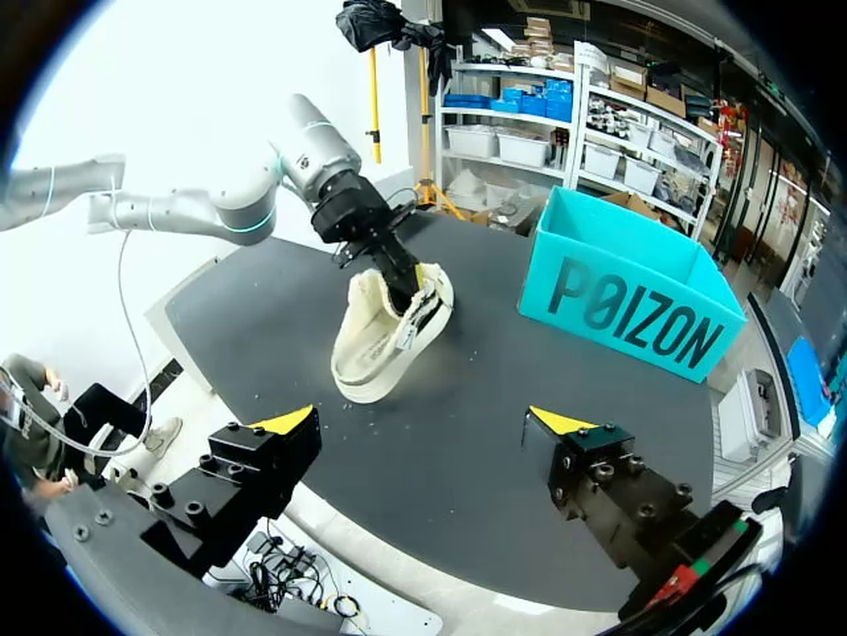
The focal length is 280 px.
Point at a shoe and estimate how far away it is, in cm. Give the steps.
Location: (368, 325)
Opposite edges: (343, 320), (429, 342)
Size in pixels = sqrt((429 - 343)^2 + (342 - 320)^2) = 89 px
Physical size ≈ 12.2 cm
Distance = focal length * physical size / size in pixels = 280 * 12.2 / 89 = 38.4 cm
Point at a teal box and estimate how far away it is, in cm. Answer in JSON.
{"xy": [616, 278], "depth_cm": 31.9}
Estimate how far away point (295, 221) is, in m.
0.61
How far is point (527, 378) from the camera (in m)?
0.36
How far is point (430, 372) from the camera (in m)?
0.37
